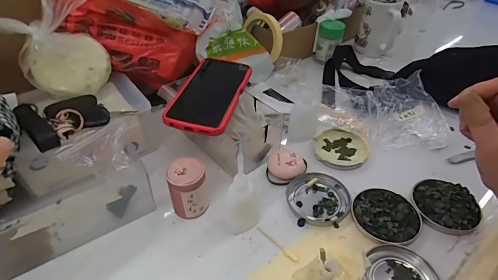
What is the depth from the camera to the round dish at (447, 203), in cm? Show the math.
Edge pixels: (416, 207), (480, 207)
Actual span across the view ≈ 8.0 cm
Span in pixels = 480 - 416 = 64 px
Focal length ≈ 320 px
Distance = focal length · actual span / span in pixels = 320 · 8.0 / 64 = 40.0 cm
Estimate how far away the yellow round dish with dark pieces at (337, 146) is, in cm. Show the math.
Edge pixels: (313, 149), (369, 149)
Actual span across the view ≈ 8.4 cm
Span in pixels = 369 - 313 = 56 px
Distance = focal length · actual span / span in pixels = 320 · 8.4 / 56 = 48.0 cm
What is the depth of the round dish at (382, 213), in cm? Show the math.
Edge pixels: (352, 217), (421, 217)
Actual span across the view ≈ 8.3 cm
Span in pixels = 421 - 352 = 69 px
Distance = focal length · actual span / span in pixels = 320 · 8.3 / 69 = 38.5 cm
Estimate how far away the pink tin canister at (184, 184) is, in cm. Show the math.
Edge pixels: (183, 157), (191, 219)
Actual span across the view ≈ 7.5 cm
Span in pixels = √((191 - 183)² + (219 - 157)²) = 63 px
Distance = focal length · actual span / span in pixels = 320 · 7.5 / 63 = 38.1 cm
